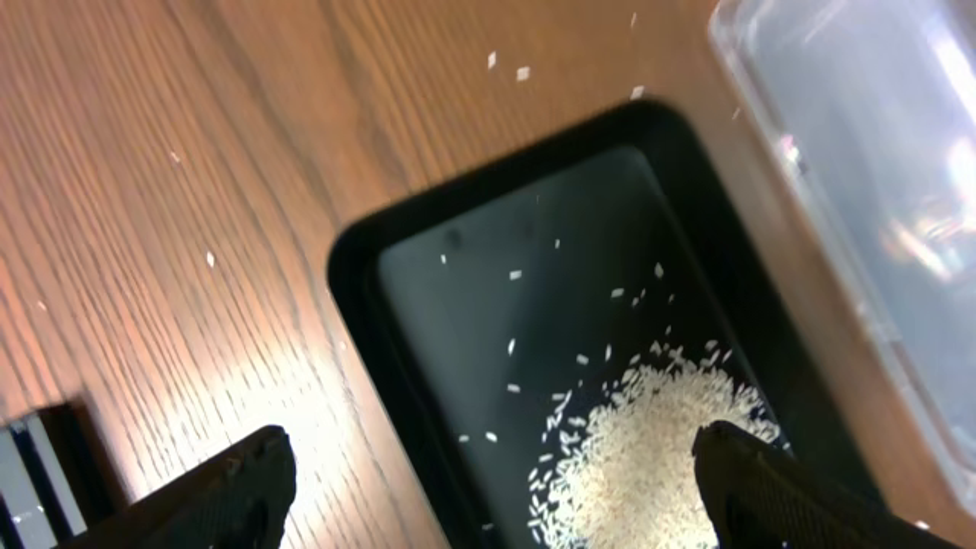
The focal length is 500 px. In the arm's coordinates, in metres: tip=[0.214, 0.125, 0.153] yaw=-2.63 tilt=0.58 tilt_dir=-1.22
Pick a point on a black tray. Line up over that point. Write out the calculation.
Black tray: at (612, 189)
Spot straight below the gripper: (455, 378)
Gap right in the image: about 0.082 m
Gap up in the image: about 0.101 m
Image right, in the arm's axes = (cos(yaw), sin(yaw)) = (cos(-2.63), sin(-2.63)) = (-0.872, -0.490)
Image up, in the arm's axes = (-sin(yaw), cos(yaw)) = (0.490, -0.872)
Move = gap right * image right + gap up * image up = 0.082 * (-0.872, -0.490) + 0.101 * (0.490, -0.872) = (-0.022, -0.128) m
Target = tip + move = (0.214, 0.125) + (-0.022, -0.128) = (0.192, -0.003) m
Length of the move = sqrt((-0.022)^2 + (-0.128)^2) = 0.130 m
Lined up before the move (within 0.02 m)? 0.130 >= 0.02, so no
